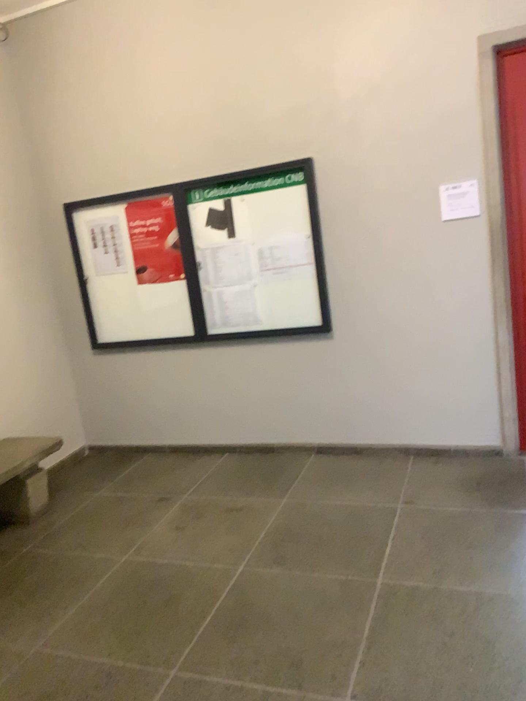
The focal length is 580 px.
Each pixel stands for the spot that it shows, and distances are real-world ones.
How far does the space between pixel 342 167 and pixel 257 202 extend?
1.99 ft

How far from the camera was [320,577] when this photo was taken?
2662mm

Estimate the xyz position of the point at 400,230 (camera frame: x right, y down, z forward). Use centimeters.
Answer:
(86, -70, 360)

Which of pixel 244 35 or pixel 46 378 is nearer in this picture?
pixel 244 35

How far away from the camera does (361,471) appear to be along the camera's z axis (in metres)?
3.70

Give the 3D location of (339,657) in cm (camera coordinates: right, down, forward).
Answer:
(29, 118, 218)

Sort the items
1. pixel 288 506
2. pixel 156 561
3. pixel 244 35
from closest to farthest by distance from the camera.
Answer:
pixel 156 561, pixel 288 506, pixel 244 35

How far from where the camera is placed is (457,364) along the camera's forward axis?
3.64 m

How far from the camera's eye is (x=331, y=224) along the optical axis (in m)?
3.73

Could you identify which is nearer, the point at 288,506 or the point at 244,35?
the point at 288,506

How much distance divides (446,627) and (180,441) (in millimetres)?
2631

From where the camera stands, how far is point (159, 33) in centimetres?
389

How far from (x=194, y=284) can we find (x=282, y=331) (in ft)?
2.35

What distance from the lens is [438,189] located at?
3471 millimetres

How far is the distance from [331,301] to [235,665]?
229 centimetres

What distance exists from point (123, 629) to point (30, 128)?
11.6 feet

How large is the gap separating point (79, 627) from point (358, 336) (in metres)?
2.33

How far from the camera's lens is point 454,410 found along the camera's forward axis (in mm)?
3727

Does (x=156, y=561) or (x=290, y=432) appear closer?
(x=156, y=561)

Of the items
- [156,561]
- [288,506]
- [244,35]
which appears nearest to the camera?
[156,561]

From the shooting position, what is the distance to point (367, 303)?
12.4 feet

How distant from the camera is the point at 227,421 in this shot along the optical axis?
14.1 ft

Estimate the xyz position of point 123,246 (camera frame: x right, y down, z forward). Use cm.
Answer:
(-103, -72, 433)
